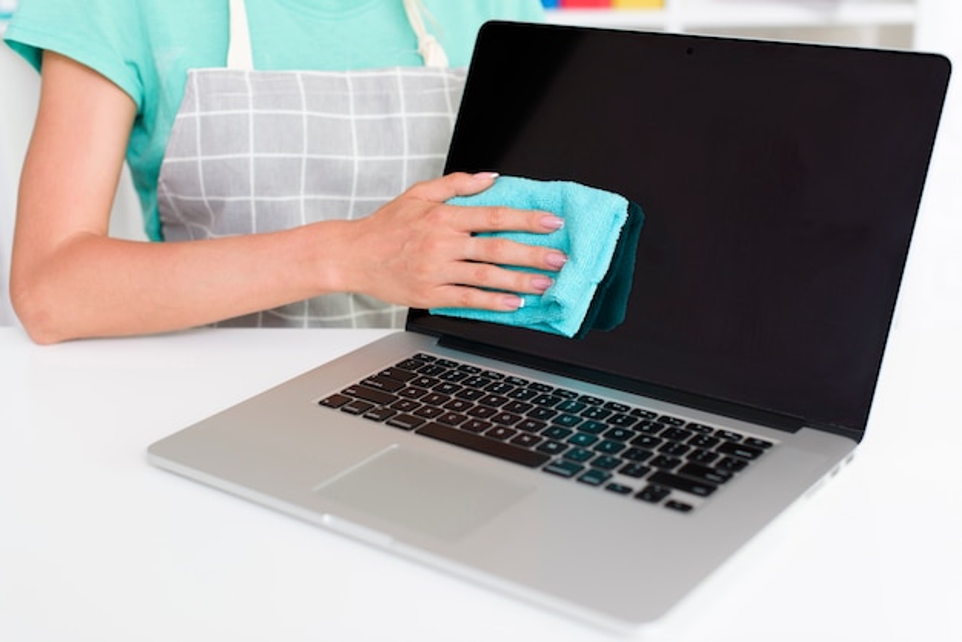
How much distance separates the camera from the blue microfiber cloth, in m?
1.103 m

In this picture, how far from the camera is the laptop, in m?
1.117 m

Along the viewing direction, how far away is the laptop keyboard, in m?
1.065 m

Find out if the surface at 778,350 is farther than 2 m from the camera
No

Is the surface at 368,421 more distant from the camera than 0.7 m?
Yes

